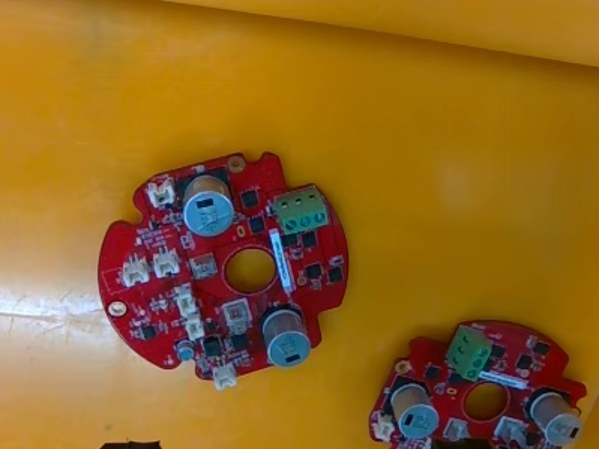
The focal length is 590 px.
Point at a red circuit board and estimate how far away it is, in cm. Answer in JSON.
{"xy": [150, 320], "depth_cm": 21.9}
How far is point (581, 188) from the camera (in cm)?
22.1
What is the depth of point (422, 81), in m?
0.201
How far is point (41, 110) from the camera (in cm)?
19.9
